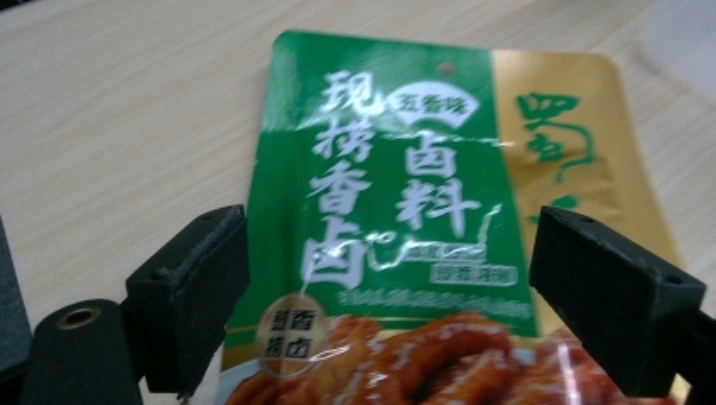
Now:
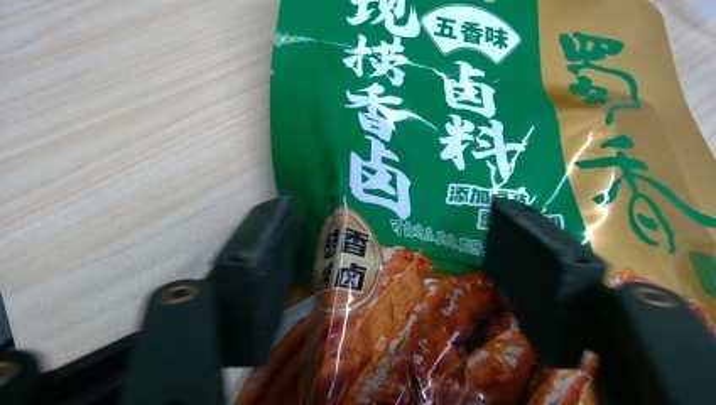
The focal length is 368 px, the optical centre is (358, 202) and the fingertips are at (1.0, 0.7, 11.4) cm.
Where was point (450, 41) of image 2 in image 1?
[413, 113]
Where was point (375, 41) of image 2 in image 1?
[345, 121]
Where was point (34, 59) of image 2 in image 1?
[61, 143]
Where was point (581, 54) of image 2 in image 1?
[538, 113]
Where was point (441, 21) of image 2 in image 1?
[405, 97]
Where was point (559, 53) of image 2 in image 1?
[516, 113]
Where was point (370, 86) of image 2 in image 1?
[337, 164]
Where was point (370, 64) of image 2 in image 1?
[339, 145]
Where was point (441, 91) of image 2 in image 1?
[402, 160]
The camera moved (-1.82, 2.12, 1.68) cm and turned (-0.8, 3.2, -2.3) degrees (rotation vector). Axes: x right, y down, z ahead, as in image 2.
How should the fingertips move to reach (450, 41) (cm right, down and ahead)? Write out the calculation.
Same point in image 1: (413, 113)
Lens distortion: small
With the camera's turn undone = (413, 113) rotated by (0.8, -3.2, 2.3) degrees = (396, 110)
Shift in y = 110 − 41 = 69 px
Pixels from centre = 110 − 202 = -92 px
Depth = (focal length × move down − pixels from centre × move ahead) ÷ shift = (368 × 2.12 − (-92) × 1.68) ÷ 69 = (780.16 − (-154.56)) ÷ 69 = 934.72 ÷ 69 = 13.5 cm
Right of the camera = (x − centre x) × depth ÷ focal length = (450 − 358) × 13.5 ÷ 368 = 3.4 cm
Down from the camera = (y − centre y) × depth ÷ focal length = (41 − 202) × 13.5 ÷ 368 = -5.9 cm
From the fingertips = (right, down, depth) − fingertips = (3.4, -5.9, 13.5) − (1.0, 0.7, 11.4) = (2.4, -6.6, 2.1) cm
Would the fingertips close on that exact spot? no
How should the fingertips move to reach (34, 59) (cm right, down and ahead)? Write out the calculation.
Same point in image 1: (61, 143)
Lens distortion: small
With the camera's turn undone = (61, 143) rotated by (0.8, -3.2, 2.3) degrees = (27, 122)
Shift in y = 122 − 59 = 63 px
Pixels from centre = 122 − 202 = -80 px
Depth = (focal length × move down − pixels from centre × move ahead) ÷ shift = (368 × 2.12 − (-80) × 1.68) ÷ 63 = (780.16 − (-134.4)) ÷ 63 = 914.56 ÷ 63 = 14.5 cm
Right of the camera = (x − centre x) × depth ÷ focal length = (34 − 358) × 14.5 ÷ 368 = -12.8 cm
Down from the camera = (y − centre y) × depth ÷ focal length = (59 − 202) × 14.5 ÷ 368 = -5.6 cm
From the fingertips = (right, down, depth) − fingertips = (-12.8, -5.6, 14.5) − (1.0, 0.7, 11.4) = (-13.8, -6.3, 3.1) cm
Would the fingertips close on that exact spot? no
